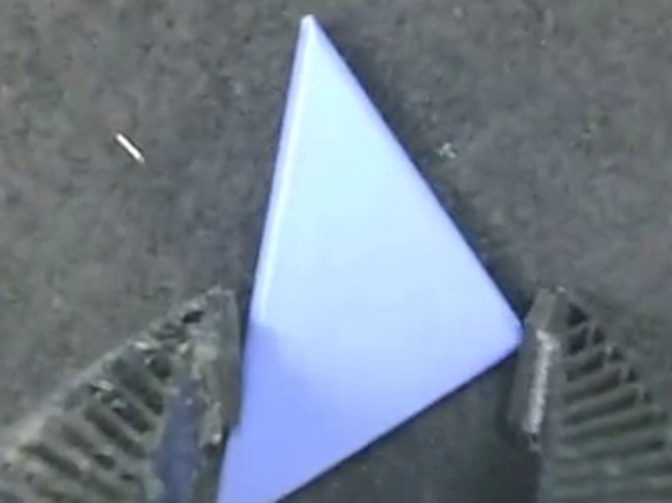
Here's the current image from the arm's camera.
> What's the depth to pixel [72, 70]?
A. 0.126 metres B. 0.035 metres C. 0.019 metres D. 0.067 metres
A
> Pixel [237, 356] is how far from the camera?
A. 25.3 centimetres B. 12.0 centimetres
B
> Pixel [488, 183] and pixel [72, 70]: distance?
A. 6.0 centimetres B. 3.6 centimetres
A
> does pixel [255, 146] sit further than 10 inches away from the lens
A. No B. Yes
A
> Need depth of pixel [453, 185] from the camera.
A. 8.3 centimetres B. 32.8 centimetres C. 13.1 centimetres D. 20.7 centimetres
C
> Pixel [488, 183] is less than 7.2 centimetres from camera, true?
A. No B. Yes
A
